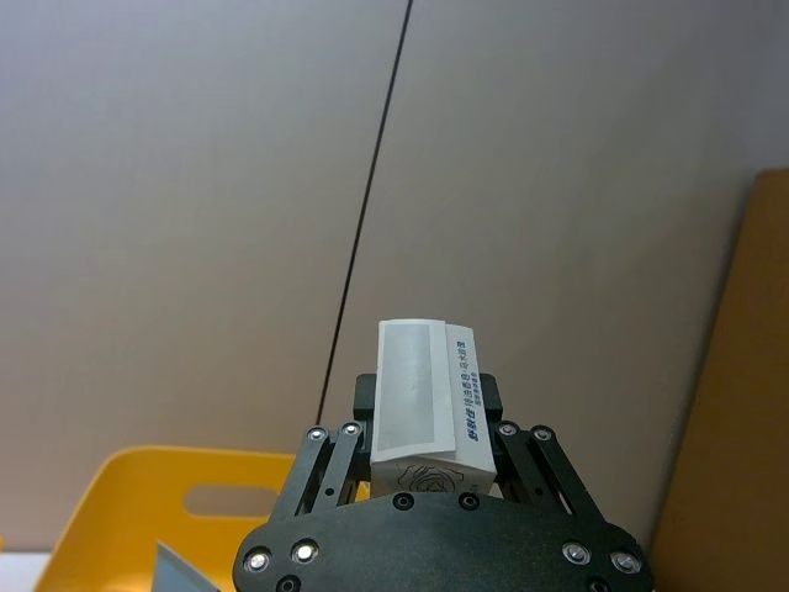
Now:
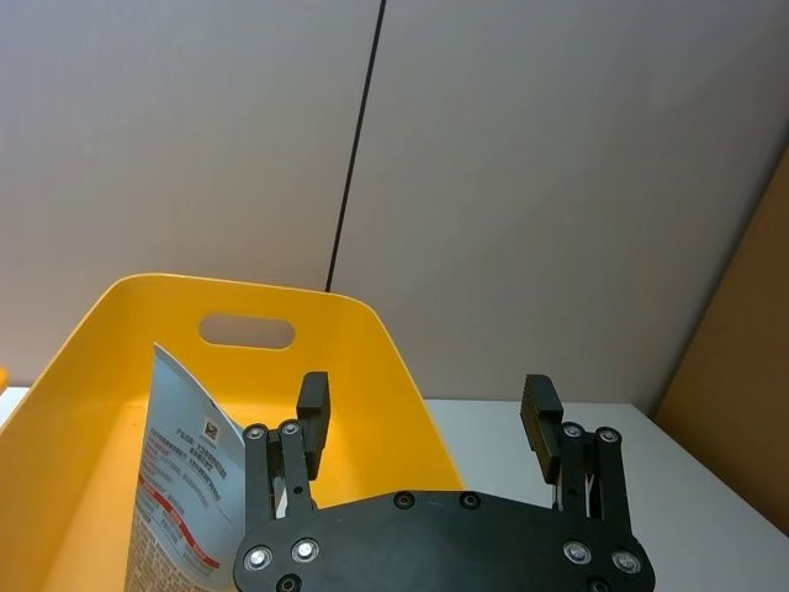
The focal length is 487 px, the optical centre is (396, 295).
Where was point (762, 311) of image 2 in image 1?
[703, 480]
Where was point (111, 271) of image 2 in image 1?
[95, 464]
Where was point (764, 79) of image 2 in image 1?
[657, 283]
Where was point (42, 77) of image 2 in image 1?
[67, 304]
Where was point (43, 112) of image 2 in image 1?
[62, 331]
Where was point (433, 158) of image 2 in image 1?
hidden
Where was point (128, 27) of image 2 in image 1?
[142, 266]
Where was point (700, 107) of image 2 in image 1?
[610, 305]
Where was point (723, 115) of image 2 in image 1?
[630, 310]
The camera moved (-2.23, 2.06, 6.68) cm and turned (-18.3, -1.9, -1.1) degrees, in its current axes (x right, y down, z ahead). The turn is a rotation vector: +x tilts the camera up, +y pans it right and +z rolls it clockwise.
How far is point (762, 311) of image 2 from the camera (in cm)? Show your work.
Match in image 1: (703, 480)
Lens distortion: small
With the camera's turn undone = (703, 480) rotated by (18.3, 1.9, 1.1) degrees = (702, 324)
Disparity in x = 702 - 762 = -60 px
Pixels from centre = 702 - 396 = 306 px
Depth = (focal length · move right - pixels from centre · move ahead) / disparity = (487 · (-2.23) - 306 · 6.68) / (-60) = (-1086.01 - 2044.08) / (-60) = -3130.09 / (-60) = 52.2 cm
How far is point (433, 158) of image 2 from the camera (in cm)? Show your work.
Match in image 1: hidden, so can't triangulate
Depth ≈ 40.7 cm
